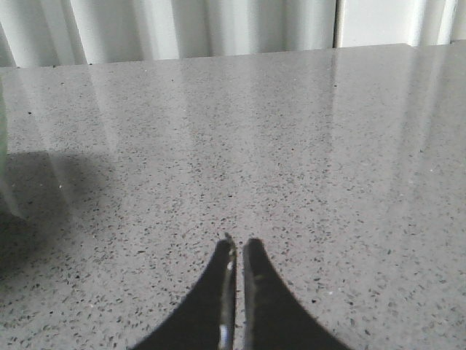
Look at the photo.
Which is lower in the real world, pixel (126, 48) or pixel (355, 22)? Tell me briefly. Pixel (126, 48) is lower.
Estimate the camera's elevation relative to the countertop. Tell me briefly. It's 0.147 m up.
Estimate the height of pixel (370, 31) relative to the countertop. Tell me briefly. Its height is 0.022 m.
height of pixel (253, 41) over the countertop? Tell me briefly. Its height is 0.020 m.
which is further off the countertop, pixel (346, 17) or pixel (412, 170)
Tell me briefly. It's pixel (346, 17).
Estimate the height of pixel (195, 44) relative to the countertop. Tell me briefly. Its height is 0.017 m.
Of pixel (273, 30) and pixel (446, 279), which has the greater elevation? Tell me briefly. It's pixel (273, 30).
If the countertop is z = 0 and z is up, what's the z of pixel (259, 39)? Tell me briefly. Its height is 0.022 m.
